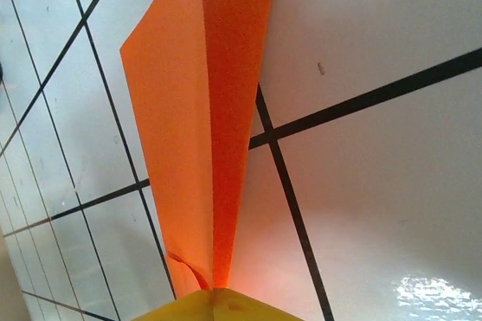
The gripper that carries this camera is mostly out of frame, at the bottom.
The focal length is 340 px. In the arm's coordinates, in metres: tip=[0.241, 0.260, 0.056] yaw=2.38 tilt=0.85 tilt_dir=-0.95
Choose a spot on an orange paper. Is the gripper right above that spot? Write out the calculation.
Orange paper: at (192, 54)
Spot straight below the gripper: (306, 251)
Gap right in the image ≈ -0.044 m
Gap up in the image ≈ 0.068 m
Image right, in the arm's axes = (cos(yaw), sin(yaw)) = (cos(2.38), sin(2.38)) = (-0.724, 0.690)
Image up, in the arm's axes = (-sin(yaw), cos(yaw)) = (-0.690, -0.724)
Move = gap right * image right + gap up * image up = -0.044 * (-0.724, 0.690) + 0.068 * (-0.690, -0.724) = (-0.015, -0.080) m
New position = tip + move = (0.241, 0.260) + (-0.015, -0.080) = (0.226, 0.180) m
Length of the move = sqrt((-0.015)^2 + (-0.080)^2) = 0.081 m
Lined up (within 0.02 m)? 0.081 >= 0.02, so no
